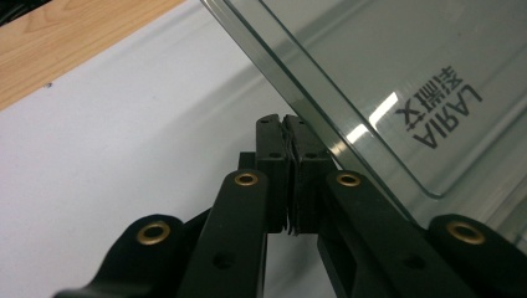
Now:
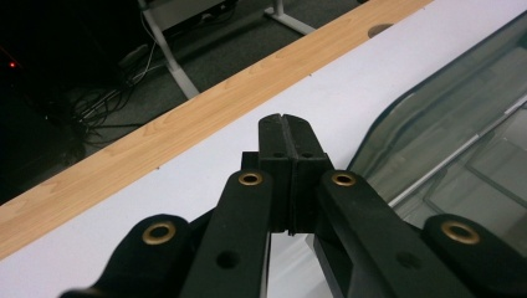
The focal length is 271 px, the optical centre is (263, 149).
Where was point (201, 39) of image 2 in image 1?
out of view
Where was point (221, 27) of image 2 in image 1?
out of view
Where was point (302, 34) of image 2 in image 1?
out of view
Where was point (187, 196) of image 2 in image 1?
[114, 138]
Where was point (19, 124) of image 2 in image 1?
out of view
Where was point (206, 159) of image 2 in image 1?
[149, 65]
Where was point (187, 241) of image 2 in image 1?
on the gripper
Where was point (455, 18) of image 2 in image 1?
out of view
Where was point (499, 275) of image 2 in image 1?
on the gripper
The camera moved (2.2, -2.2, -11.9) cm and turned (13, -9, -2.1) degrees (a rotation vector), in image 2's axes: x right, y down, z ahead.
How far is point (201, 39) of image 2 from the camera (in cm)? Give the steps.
Match in image 1: out of view, so can't triangulate
Depth by eye ≈ 178.3 cm
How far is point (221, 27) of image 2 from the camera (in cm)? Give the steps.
Match in image 1: out of view, so can't triangulate
Depth by eye ≈ 183.4 cm
